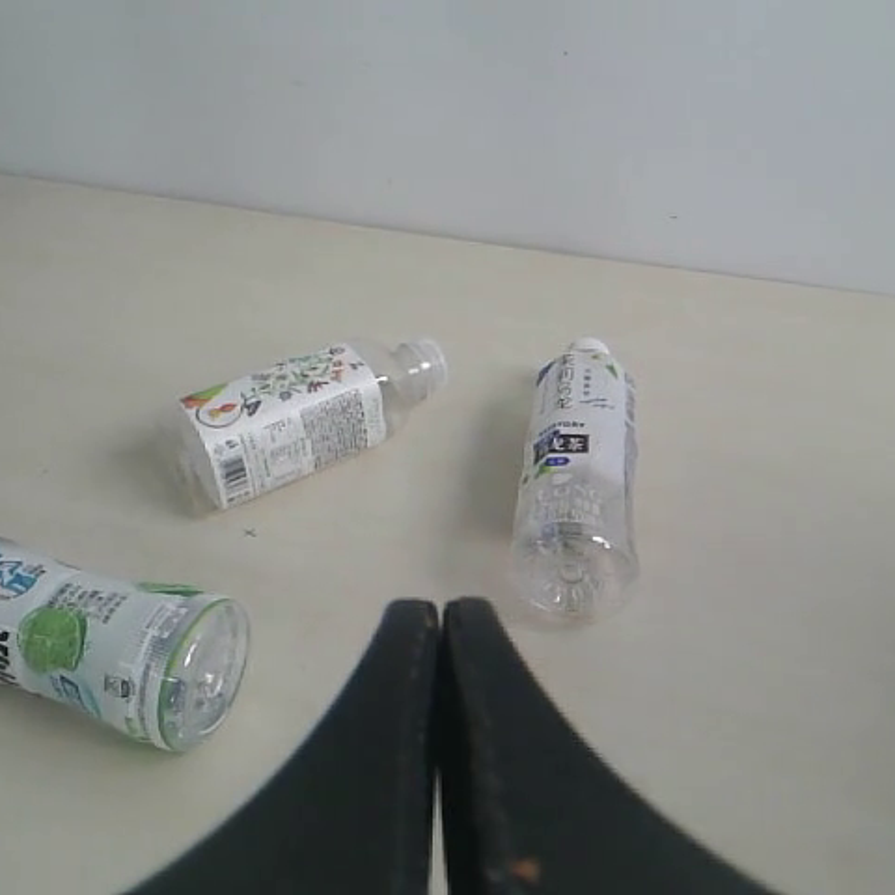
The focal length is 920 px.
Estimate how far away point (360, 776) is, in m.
0.08
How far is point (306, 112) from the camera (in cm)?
80.8
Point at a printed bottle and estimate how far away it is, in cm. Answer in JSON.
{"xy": [573, 526], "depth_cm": 45.1}
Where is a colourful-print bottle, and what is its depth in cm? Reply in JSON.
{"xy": [254, 433], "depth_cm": 53.5}
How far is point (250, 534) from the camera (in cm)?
54.5
